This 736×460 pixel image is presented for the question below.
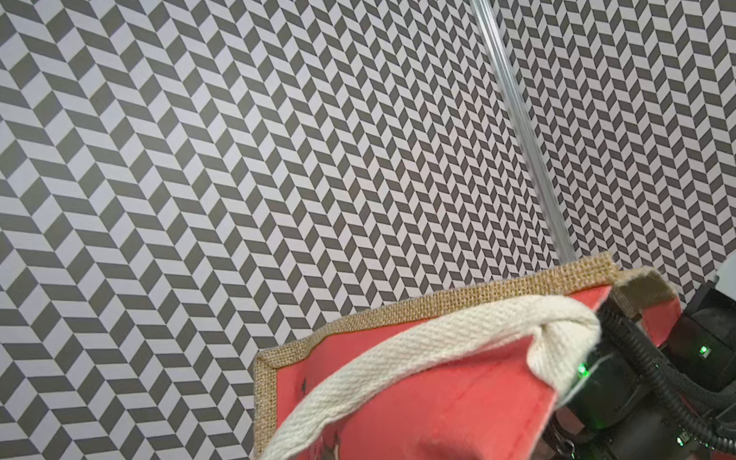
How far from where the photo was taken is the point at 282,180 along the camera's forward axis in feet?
2.18

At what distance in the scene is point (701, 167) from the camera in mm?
610

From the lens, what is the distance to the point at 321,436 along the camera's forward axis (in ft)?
0.45

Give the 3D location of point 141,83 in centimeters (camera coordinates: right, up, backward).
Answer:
(-26.5, 16.7, -60.2)

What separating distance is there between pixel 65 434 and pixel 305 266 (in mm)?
310

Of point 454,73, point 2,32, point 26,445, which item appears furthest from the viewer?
point 454,73

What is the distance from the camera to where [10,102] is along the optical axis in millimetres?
549

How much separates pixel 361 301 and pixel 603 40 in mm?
625

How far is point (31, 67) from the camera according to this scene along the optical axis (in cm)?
55.9

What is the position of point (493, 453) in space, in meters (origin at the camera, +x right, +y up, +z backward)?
(0.027, -0.045, -0.080)

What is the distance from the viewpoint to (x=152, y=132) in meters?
0.60

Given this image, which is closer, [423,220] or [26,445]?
[26,445]

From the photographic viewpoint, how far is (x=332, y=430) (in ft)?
0.44

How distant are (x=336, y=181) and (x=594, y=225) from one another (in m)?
0.59

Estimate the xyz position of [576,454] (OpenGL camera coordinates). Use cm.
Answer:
(13.0, -13.3, -22.4)

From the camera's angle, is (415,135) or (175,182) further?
(415,135)

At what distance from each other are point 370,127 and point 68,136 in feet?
1.26

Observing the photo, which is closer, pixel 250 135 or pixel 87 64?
pixel 87 64

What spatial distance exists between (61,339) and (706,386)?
2.056 feet

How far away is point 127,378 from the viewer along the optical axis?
56.2cm

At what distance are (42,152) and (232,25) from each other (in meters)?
0.27

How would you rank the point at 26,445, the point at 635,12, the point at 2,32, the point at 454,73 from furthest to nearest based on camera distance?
the point at 454,73
the point at 635,12
the point at 2,32
the point at 26,445

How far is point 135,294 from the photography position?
1.887 ft
